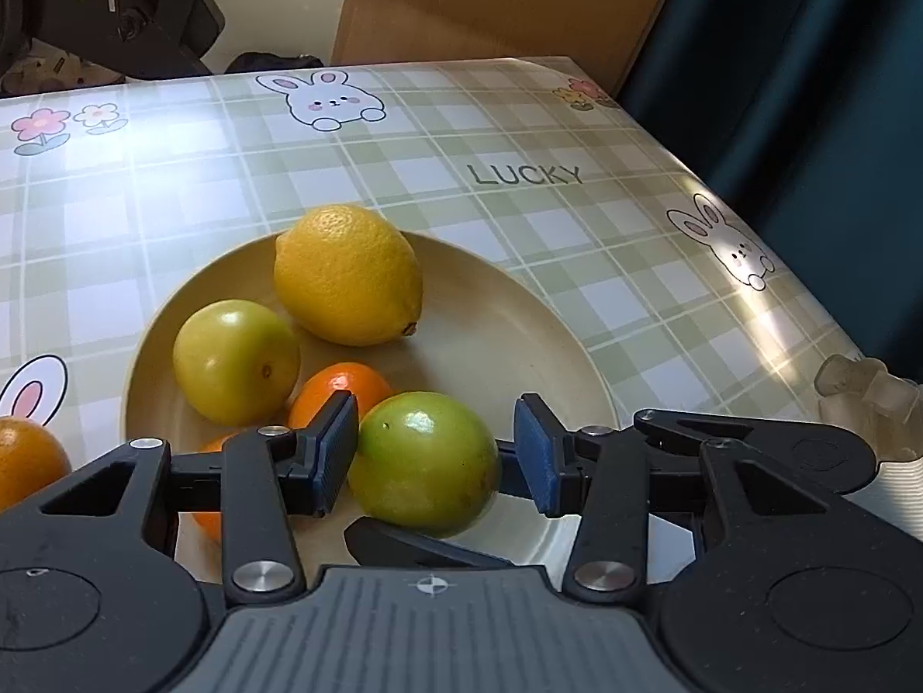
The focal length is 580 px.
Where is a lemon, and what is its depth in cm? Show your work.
Location: (349, 275)
Edges: (273, 275), (423, 275)
Span in pixels = 423 - 273 = 150 px
Real span: about 6.0 cm
Distance = focal length * real span / span in pixels = 580 * 6.0 / 150 = 23.2 cm
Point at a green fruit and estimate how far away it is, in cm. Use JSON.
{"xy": [423, 462], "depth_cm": 13.2}
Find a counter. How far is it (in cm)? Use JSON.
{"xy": [174, 178], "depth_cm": 29.7}
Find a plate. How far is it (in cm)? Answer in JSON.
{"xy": [523, 302], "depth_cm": 26.7}
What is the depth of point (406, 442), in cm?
13.5
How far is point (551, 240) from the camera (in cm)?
34.3
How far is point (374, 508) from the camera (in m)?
0.138
